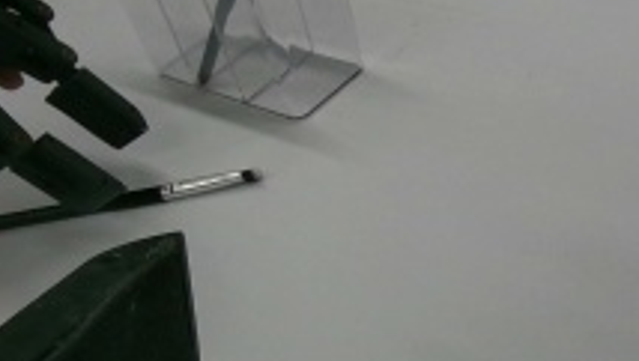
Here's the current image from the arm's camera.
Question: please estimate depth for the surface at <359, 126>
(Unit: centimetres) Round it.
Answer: The distance from the camera to the surface at <359, 126> is 34 cm.

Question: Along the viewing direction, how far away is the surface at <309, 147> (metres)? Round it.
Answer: The surface at <309, 147> sits 0.34 m from the camera.

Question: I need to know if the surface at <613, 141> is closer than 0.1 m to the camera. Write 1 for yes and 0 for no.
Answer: 0

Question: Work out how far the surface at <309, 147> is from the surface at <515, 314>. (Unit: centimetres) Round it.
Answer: The actual distance between the surface at <309, 147> and the surface at <515, 314> is close to 15 cm.

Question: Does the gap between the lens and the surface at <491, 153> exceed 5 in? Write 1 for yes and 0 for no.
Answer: 1

